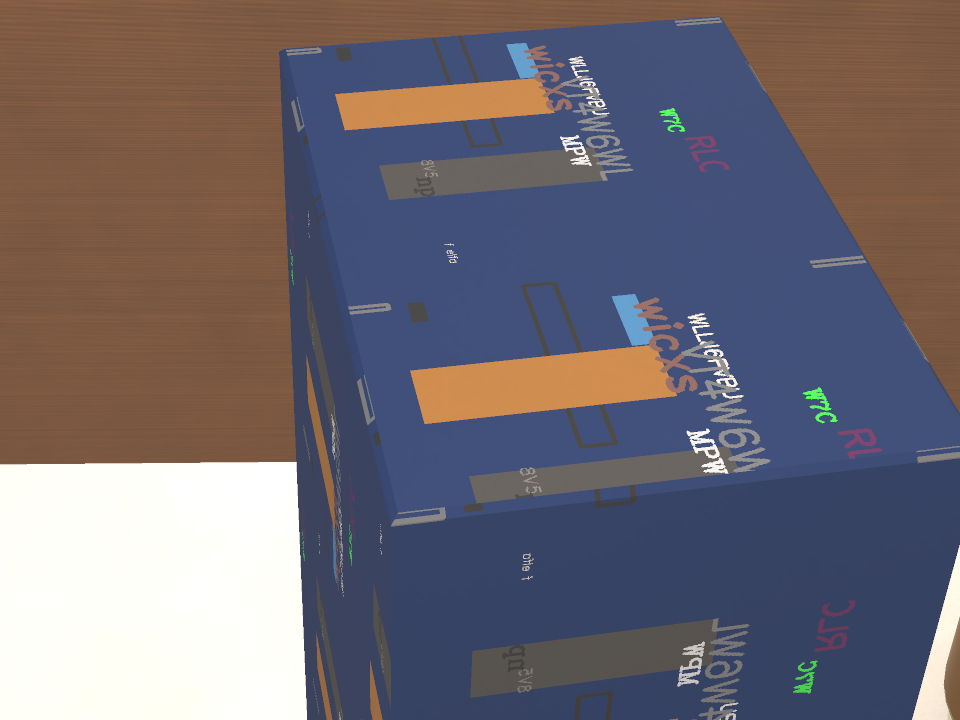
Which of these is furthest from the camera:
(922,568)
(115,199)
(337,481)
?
(115,199)

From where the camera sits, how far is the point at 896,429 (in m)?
0.191

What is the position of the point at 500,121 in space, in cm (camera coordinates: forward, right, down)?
(23.3, 0.3, -3.0)

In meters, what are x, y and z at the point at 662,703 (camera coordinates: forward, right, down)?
(0.205, 0.020, 0.037)

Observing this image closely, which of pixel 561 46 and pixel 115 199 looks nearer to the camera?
pixel 561 46

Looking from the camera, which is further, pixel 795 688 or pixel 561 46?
pixel 561 46

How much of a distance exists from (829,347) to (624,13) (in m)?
0.559

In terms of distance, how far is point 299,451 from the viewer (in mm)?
284

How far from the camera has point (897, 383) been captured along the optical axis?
197mm

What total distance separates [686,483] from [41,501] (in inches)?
10.90

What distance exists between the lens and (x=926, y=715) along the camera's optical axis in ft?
1.285

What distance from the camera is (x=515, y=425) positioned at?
19.0 centimetres

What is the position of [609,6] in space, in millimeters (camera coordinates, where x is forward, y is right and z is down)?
(740, 51, -139)

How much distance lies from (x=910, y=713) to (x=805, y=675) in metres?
0.017

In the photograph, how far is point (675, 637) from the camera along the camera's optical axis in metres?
0.198

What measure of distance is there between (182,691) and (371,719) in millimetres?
182

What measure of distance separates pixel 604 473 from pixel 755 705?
40mm

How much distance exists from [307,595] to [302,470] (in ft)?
0.088

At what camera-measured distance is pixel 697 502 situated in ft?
0.609

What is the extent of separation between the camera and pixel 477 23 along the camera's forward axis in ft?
2.436

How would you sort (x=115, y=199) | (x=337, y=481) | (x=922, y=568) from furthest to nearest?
(x=115, y=199) → (x=337, y=481) → (x=922, y=568)

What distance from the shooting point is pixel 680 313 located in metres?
0.205

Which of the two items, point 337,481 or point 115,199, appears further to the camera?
point 115,199
